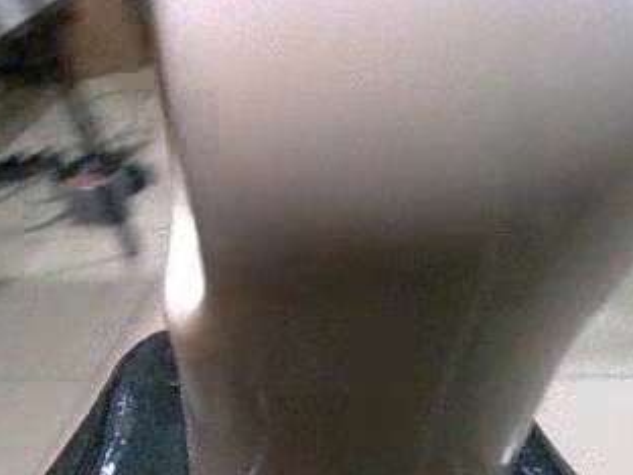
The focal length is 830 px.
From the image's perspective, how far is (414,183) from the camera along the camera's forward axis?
2.11 inches

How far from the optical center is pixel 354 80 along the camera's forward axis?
53 mm

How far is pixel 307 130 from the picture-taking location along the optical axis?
5.4 cm

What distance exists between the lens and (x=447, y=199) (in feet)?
0.178

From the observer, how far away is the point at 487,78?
54 mm

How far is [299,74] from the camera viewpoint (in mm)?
53

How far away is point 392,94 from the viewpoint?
0.174 ft

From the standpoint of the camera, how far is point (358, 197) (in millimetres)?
54

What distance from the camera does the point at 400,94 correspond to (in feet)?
0.174
